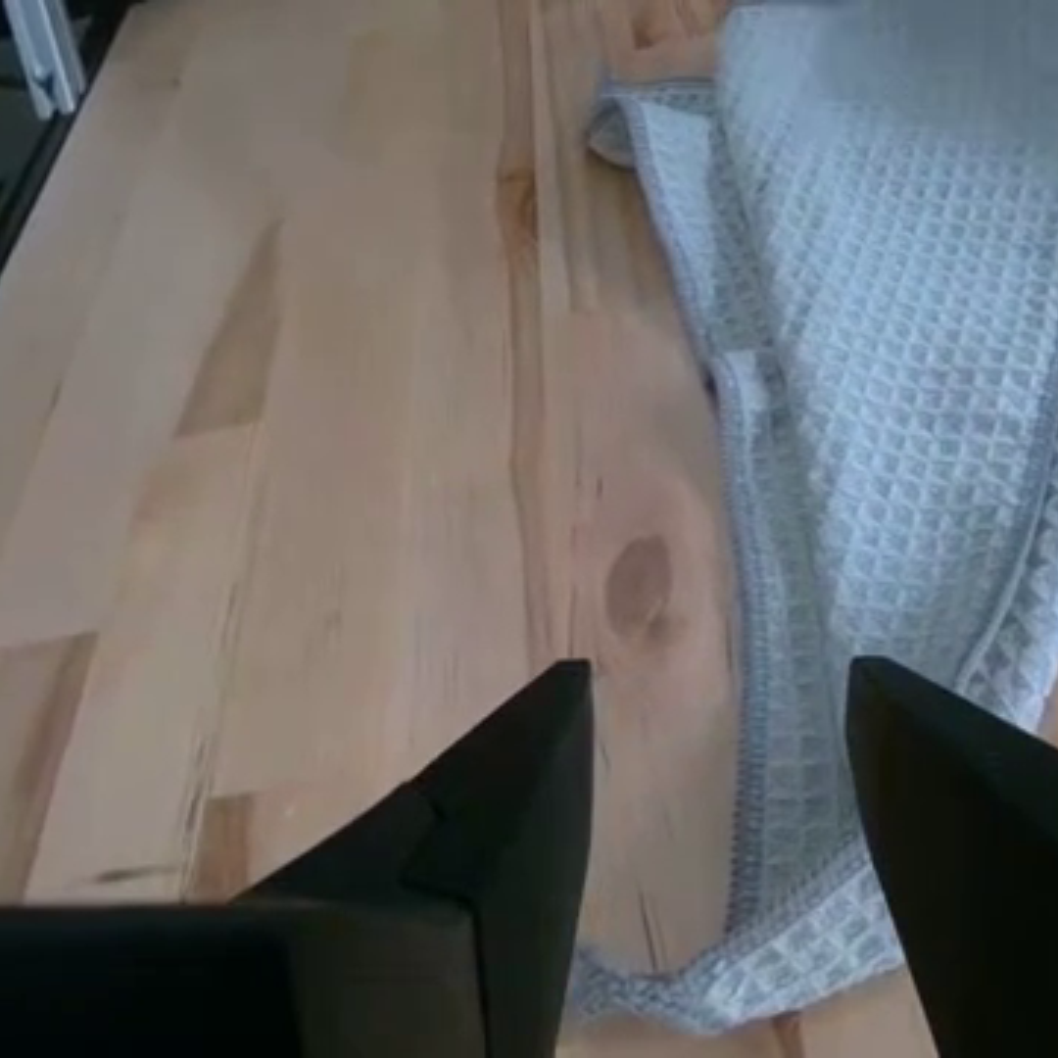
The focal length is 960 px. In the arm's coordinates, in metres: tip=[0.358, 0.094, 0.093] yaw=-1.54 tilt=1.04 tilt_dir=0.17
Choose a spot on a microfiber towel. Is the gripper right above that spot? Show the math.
Microfiber towel: at (930, 171)
Where the gripper would land: (812, 893)
Gap right in the image ≈ 0.057 m
Gap up in the image ≈ 0.210 m
Image right, in the arm's axes = (cos(yaw), sin(yaw)) = (cos(-1.54), sin(-1.54)) = (0.031, -1.000)
Image up, in the arm's axes = (-sin(yaw), cos(yaw)) = (1.000, 0.031)
Move = gap right × image right + gap up × image up = 0.057 × (0.031, -1.000) + 0.210 × (1.000, 0.031) = (0.212, -0.050) m
Target = tip + move = (0.358, 0.094) + (0.212, -0.050) = (0.570, 0.044) m
Distance to move = √(0.212² + (-0.050)²) = 0.218 m
Lined up (within 0.02 m)? 0.218 ≥ 0.02, so no
